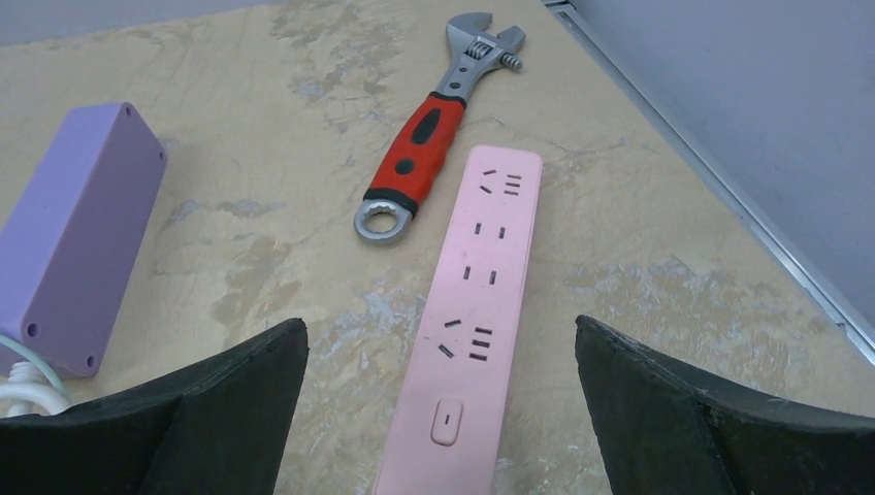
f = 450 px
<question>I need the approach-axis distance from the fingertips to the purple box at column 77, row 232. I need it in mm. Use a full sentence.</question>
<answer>Along the tool axis, the purple box at column 77, row 232 sits beyond the tool tip by 74 millimetres.</answer>
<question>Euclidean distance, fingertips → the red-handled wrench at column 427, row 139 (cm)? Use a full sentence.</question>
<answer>From the end effector fingertips to the red-handled wrench at column 427, row 139 it is 18 centimetres.</answer>
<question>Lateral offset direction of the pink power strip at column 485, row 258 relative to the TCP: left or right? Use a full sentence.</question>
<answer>The side of the gripper that the pink power strip at column 485, row 258 is on is the right.</answer>
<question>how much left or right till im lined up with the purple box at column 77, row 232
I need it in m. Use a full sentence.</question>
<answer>The horizontal offset in the image from the tool tip to the purple box at column 77, row 232 is 0.18 metres to the left.</answer>
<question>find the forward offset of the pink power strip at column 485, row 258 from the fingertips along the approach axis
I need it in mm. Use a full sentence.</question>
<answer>The along-axis distance from the fingertips to the pink power strip at column 485, row 258 works out to 70 millimetres.</answer>
